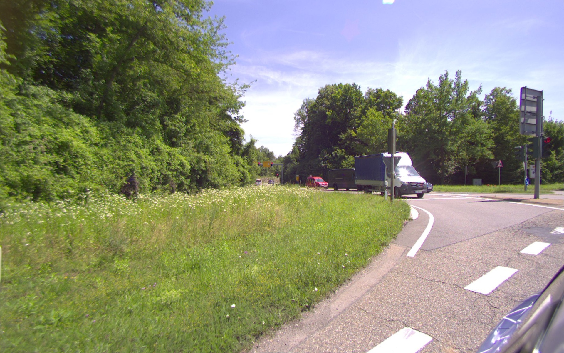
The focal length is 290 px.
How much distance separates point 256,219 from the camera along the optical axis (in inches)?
304

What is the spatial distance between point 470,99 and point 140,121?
45122 mm

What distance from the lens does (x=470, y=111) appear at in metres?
44.7

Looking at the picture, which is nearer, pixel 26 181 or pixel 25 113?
pixel 26 181

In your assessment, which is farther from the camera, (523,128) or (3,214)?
(523,128)

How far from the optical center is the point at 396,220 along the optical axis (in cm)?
778

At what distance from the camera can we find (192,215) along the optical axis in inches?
290

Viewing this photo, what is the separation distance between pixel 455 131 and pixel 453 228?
43564 mm

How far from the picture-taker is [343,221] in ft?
29.4

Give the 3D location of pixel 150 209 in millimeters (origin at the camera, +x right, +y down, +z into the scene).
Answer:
(-3411, 938, 7814)

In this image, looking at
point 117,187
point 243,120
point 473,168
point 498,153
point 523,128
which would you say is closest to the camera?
point 117,187

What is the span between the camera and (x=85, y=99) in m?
14.8

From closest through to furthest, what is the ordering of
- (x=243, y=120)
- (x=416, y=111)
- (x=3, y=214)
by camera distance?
(x=3, y=214) < (x=243, y=120) < (x=416, y=111)

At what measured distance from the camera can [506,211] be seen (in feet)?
37.7

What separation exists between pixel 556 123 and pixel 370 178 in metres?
44.3

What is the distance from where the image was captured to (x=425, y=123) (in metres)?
50.0

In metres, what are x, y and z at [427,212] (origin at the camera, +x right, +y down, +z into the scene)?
(5.77, 1.47, 11.26)

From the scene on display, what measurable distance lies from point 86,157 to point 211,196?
4.19m

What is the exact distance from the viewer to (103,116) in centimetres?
1325

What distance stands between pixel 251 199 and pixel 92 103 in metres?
9.61

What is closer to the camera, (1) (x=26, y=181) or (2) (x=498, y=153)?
(1) (x=26, y=181)

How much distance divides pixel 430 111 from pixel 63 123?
45137 mm

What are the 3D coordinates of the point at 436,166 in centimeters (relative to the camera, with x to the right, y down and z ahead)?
(2547, -96, 4676)
